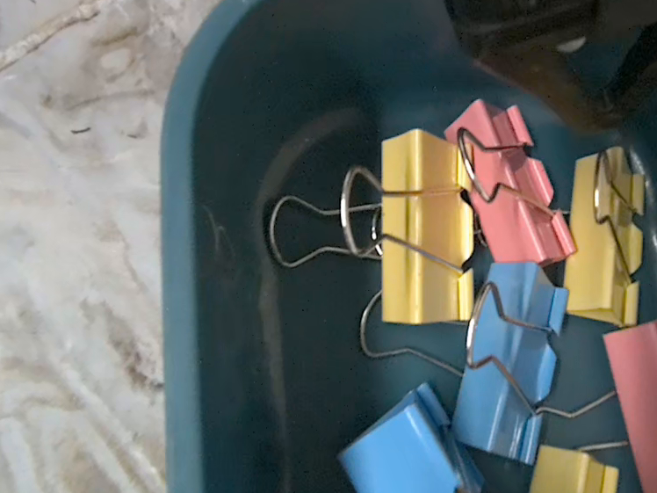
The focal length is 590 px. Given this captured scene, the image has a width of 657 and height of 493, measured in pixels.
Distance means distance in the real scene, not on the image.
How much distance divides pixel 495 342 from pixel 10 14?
16.5cm

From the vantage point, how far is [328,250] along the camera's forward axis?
0.598 feet

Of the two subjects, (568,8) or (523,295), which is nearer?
(568,8)

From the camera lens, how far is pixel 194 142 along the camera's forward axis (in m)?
0.124

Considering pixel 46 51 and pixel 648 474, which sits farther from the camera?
pixel 46 51

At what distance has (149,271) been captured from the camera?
0.183 m

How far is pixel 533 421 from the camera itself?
16.9 centimetres

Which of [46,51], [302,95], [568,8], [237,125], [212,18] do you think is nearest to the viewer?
[568,8]

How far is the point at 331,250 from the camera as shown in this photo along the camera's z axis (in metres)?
0.182

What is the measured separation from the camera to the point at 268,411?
17.1 cm

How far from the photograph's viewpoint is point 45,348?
178 millimetres

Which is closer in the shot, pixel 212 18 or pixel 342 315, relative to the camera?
pixel 212 18

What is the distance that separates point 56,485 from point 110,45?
113mm

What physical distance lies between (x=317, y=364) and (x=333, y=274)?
2.5 centimetres

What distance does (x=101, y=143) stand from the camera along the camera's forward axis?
7.47 inches

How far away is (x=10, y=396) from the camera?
0.176 meters

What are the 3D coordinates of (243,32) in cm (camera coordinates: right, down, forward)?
(-1.6, -4.2, 13.2)

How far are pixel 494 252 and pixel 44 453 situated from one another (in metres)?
0.128

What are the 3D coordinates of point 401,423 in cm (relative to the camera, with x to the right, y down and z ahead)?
(1.9, 4.0, 14.8)

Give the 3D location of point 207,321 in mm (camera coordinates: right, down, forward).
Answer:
(-21, 13, 124)

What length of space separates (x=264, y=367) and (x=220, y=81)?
0.248 ft

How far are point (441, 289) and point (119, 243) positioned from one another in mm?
90

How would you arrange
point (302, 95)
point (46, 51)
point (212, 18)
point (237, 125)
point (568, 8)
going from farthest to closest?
point (46, 51), point (302, 95), point (237, 125), point (212, 18), point (568, 8)
